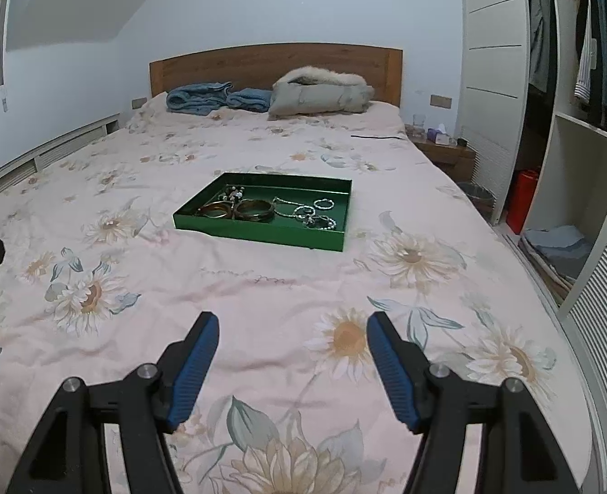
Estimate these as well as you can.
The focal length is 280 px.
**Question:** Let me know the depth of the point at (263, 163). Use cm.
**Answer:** 76.4 cm

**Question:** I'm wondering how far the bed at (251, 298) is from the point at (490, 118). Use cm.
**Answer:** 169.0 cm

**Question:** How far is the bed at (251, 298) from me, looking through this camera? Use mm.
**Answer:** 335 mm

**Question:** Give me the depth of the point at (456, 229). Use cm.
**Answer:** 46.8 cm

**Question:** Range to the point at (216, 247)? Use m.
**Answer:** 0.418 m

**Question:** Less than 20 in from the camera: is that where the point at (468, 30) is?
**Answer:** No

